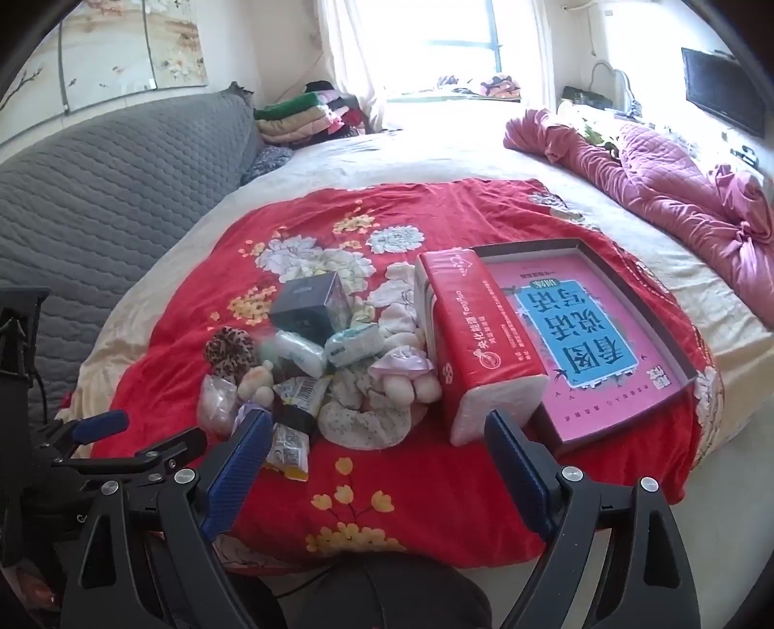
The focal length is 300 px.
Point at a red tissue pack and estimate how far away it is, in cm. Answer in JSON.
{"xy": [484, 357], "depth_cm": 20.8}
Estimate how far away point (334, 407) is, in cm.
27.2
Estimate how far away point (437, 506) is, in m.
0.21
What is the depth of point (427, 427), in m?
0.26
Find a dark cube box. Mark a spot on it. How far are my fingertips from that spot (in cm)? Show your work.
Where the fingertips would meet: pixel (383, 414), depth ≈ 12.9 cm
Dark cube box: pixel (313, 308), depth ≈ 32.1 cm
Forward = object depth − fingertip depth = 32.1 − 12.9 = 19.2 cm
Right of the fingertips ≈ -7.6 cm
Down from the fingertips ≈ -6.1 cm
Straight-line distance = √(forward² + right² + down²) = √(19.2² + (-7.6)² + (-6.1)²) = 21.5 cm
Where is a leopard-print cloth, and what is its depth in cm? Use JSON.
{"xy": [230, 350], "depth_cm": 31.5}
